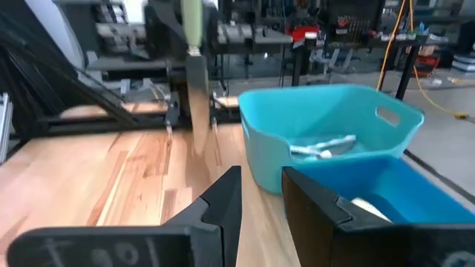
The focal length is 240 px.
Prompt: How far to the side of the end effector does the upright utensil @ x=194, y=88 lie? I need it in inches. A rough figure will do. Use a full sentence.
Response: The left/right gap between the gripper fingers and the upright utensil @ x=194, y=88 measures 2 inches to the left.

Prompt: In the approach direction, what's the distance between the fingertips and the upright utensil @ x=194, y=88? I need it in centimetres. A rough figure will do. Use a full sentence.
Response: The fingertips would come level with the upright utensil @ x=194, y=88 after a forward move of 14 centimetres.

